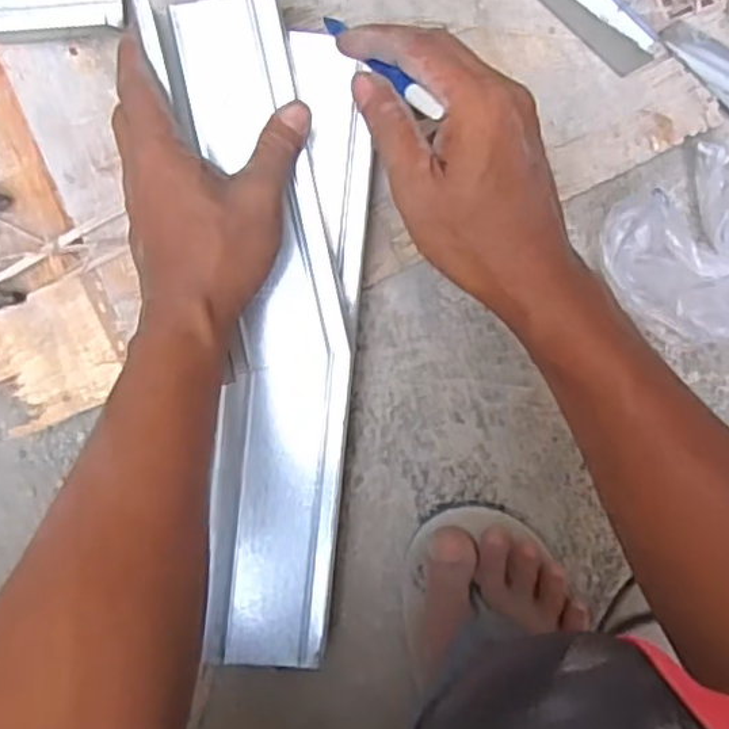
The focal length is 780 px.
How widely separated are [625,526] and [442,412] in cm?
20.0

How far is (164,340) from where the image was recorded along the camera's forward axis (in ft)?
1.168

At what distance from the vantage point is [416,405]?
0.524 meters

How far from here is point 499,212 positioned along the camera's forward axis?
0.326 metres

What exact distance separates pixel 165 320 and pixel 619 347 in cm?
20.1

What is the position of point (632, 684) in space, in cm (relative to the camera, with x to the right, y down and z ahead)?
(6.0, 7.0, 17.9)

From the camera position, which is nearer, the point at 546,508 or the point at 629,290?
the point at 629,290

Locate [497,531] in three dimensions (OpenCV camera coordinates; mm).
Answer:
(88, 105, 516)

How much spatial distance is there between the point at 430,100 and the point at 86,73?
0.248 meters

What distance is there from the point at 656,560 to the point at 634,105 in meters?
0.297

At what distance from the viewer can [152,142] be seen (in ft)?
1.288

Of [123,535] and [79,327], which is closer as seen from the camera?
[123,535]

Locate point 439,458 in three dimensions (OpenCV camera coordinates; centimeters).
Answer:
(5.2, 5.9, 52.9)

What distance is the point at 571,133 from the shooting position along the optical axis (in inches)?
19.04

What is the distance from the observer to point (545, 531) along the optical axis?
53.7 cm

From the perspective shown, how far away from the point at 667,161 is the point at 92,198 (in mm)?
369

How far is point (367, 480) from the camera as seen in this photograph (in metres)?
0.528

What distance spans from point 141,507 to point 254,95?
0.844 ft

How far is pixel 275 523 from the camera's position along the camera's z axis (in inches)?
19.29

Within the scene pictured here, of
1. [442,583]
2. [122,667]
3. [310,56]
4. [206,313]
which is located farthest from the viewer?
[442,583]

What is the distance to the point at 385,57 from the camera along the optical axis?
347 mm

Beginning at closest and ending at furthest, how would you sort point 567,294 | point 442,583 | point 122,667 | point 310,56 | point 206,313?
point 122,667
point 567,294
point 206,313
point 310,56
point 442,583
